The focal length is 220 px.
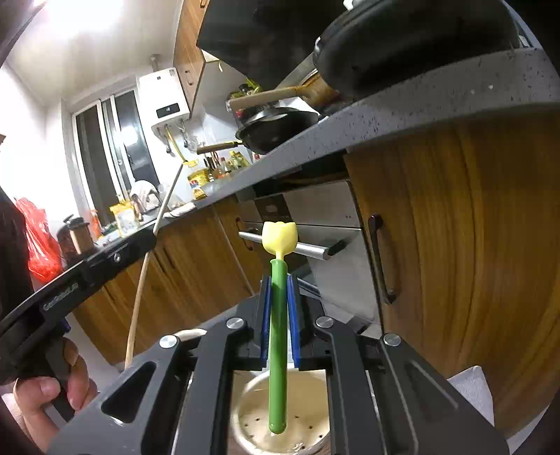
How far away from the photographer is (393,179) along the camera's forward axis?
0.749 ft

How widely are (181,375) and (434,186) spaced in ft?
0.844

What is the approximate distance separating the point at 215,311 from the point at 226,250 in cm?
41.2

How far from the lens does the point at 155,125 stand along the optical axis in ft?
4.598

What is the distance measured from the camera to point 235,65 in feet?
3.119

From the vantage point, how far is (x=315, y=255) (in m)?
0.375

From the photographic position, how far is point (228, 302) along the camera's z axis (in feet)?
4.374

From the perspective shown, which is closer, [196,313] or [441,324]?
[441,324]

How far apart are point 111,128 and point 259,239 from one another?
6.600 feet

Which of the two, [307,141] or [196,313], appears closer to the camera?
[307,141]

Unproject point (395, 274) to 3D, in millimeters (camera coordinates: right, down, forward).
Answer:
(179, 68, 289)

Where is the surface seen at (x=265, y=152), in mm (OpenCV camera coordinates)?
(-54, -346, 926)

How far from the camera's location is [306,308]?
0.092 metres

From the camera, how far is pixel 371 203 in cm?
27.6

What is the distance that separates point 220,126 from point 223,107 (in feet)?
0.598

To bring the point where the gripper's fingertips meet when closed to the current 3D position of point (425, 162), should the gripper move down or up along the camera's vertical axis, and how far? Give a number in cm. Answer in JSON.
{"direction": "up", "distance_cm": 10.7}

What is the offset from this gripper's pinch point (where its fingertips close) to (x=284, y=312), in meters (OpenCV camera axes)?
(0.002, 0.007, -0.021)

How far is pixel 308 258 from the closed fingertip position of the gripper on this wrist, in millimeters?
390

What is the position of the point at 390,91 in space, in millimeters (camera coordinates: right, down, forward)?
(106, -130, 152)

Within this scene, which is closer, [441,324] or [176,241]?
[441,324]

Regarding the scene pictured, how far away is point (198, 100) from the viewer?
137.5 cm

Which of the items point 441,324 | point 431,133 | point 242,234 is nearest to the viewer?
point 431,133

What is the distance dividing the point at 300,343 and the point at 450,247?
0.739 feet

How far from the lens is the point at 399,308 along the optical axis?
0.303 metres

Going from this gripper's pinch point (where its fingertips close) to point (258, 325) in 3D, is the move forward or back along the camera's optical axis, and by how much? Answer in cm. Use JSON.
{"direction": "back", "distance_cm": 4.7}

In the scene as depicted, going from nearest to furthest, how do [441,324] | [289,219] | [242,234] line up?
1. [441,324]
2. [289,219]
3. [242,234]

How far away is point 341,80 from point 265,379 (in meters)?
0.304
